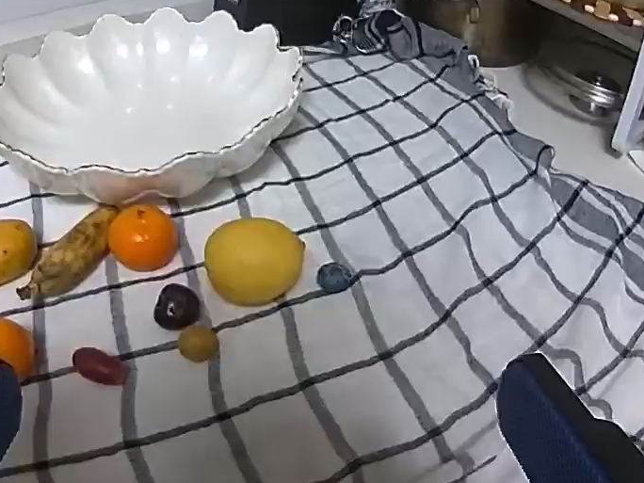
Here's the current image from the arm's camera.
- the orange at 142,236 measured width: 47 mm
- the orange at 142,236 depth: 383 mm
